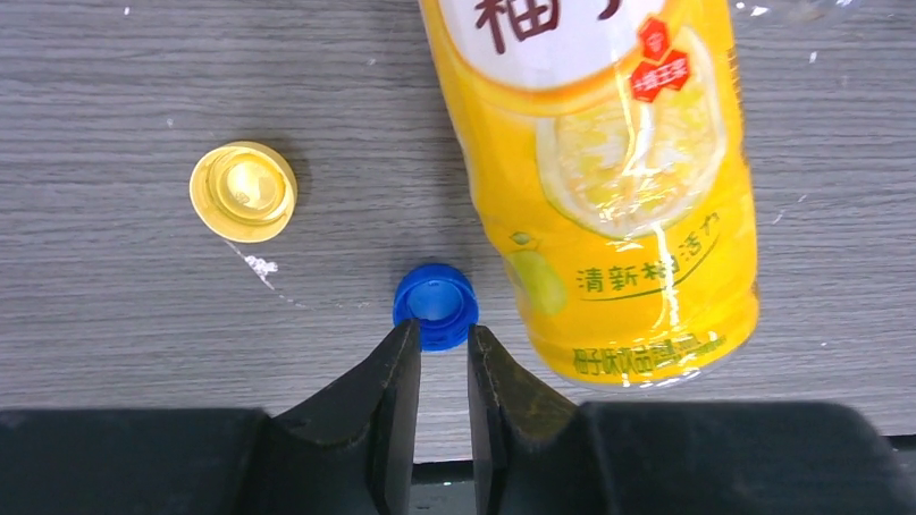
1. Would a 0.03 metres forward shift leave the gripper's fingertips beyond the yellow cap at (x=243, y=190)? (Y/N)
N
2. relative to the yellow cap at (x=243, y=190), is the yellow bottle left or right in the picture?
right
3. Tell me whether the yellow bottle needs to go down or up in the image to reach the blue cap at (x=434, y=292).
down
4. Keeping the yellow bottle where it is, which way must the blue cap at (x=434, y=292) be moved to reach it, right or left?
right
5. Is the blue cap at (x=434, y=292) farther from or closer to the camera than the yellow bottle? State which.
farther
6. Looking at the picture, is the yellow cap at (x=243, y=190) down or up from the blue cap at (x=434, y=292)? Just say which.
up
